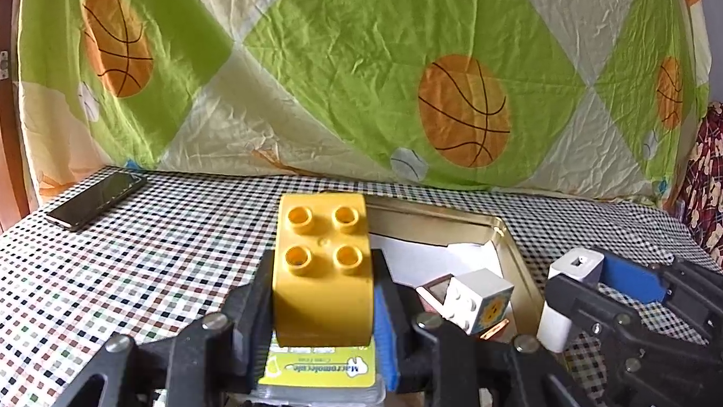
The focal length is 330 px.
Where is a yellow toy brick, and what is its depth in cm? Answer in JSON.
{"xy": [324, 265], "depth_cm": 10.0}
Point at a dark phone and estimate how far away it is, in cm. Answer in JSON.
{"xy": [86, 205], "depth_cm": 34.6}
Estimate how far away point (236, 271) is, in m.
0.285
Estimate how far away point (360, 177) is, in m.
0.492
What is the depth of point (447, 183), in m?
0.480
